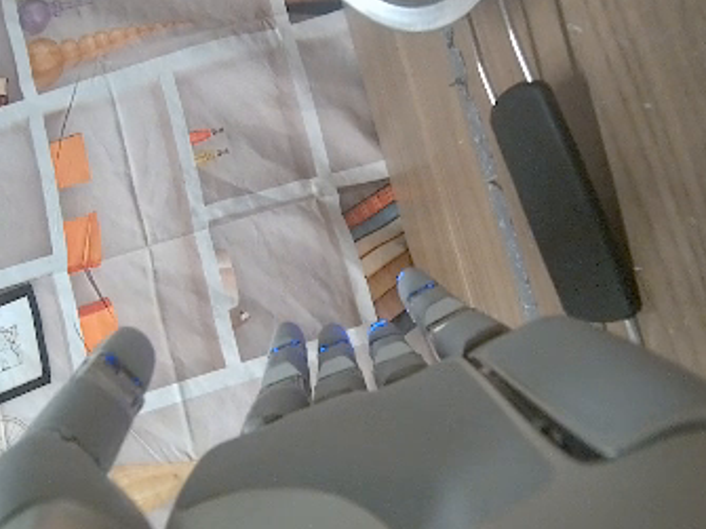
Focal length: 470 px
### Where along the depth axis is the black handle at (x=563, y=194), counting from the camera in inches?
7

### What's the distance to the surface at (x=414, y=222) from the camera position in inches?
19

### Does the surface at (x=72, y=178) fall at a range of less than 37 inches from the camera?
Yes

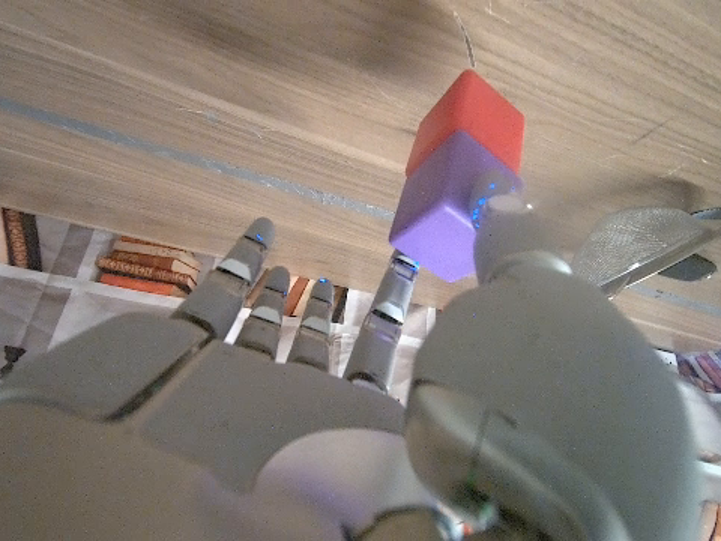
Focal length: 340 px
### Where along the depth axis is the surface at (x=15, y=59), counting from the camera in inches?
10

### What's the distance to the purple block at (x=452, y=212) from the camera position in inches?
5

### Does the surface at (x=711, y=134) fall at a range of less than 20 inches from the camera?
Yes

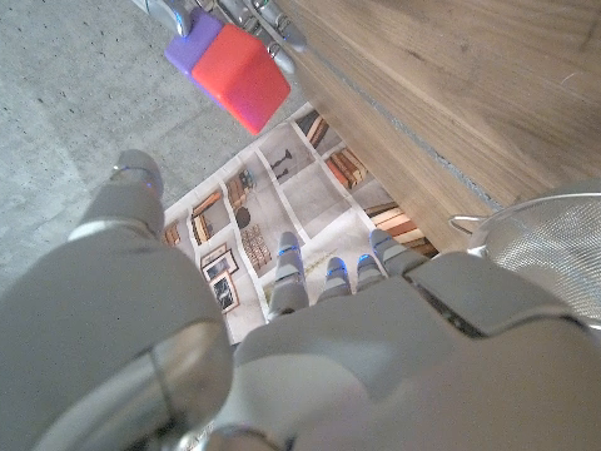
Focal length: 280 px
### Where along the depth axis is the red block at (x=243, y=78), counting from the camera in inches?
7

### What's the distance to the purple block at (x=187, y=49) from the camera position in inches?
8

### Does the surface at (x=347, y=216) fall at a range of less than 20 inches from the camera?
No

